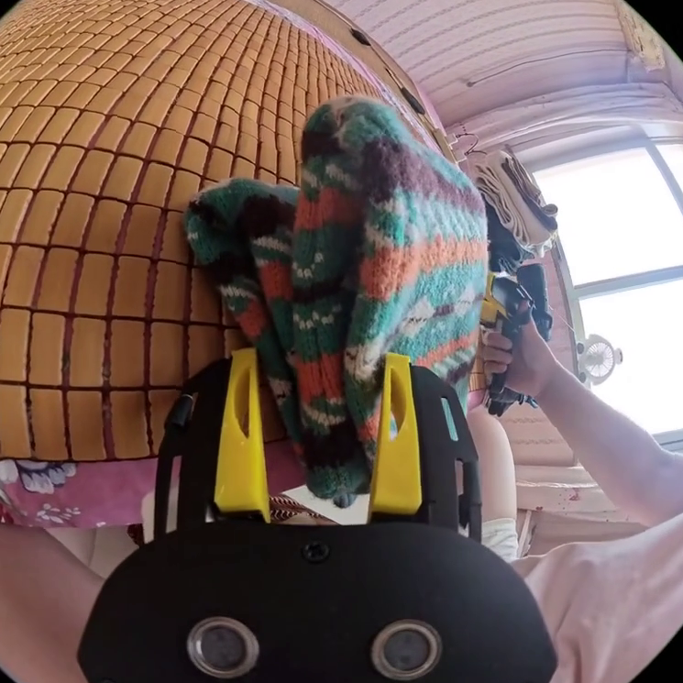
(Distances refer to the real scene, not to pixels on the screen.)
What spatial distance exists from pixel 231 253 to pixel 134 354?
89mm

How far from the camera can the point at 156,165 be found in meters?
0.136

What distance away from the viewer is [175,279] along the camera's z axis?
14.6 centimetres

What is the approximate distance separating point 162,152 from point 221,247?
108mm

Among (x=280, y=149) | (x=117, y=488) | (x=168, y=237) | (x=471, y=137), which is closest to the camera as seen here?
(x=117, y=488)

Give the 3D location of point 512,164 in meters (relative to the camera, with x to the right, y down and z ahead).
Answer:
(0.498, -0.505, 0.543)

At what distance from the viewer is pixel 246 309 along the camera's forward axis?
0.497 feet

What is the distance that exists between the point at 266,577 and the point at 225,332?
158 mm

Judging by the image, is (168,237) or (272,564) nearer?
(272,564)

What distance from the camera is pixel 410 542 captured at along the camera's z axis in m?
0.046

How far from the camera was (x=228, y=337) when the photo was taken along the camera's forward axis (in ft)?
0.560

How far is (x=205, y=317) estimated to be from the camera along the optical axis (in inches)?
6.28

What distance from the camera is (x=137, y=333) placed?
124mm

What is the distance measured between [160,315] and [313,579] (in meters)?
0.160

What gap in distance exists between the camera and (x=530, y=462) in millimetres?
1308

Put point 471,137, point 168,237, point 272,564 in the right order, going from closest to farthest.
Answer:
point 272,564 → point 168,237 → point 471,137

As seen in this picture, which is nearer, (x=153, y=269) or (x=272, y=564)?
(x=272, y=564)

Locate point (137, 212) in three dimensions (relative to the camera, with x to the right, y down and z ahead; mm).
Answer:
(-137, -89, 127)

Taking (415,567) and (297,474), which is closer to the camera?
(415,567)

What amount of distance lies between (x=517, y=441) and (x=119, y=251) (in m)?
1.963

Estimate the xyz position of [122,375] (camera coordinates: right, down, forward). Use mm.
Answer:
(-126, 19, 115)

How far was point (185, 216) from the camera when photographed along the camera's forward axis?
14.2 centimetres

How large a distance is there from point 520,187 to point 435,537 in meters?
0.825
